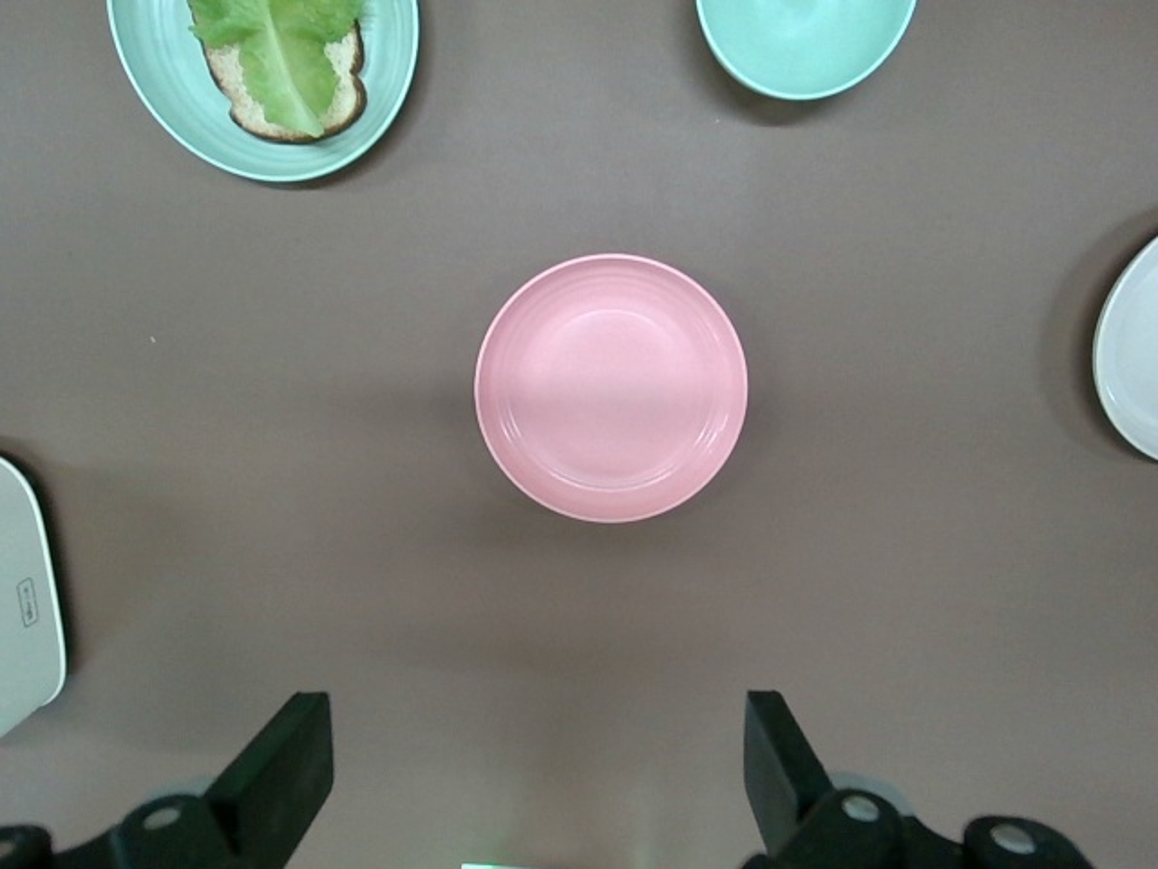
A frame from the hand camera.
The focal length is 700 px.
[request] I'd like to know the width of the pink plate located at (612, 375). Give it in cm.
[reply] 19.7
[request] how far the pink plate located at (612, 375) from the blue plate located at (793, 49)
Give it in cm.
[reply] 24.7
[request] Tell me how far into the scene the pink plate located at (612, 375) sits, measured from the camera. Give it in cm.
[reply] 52.7
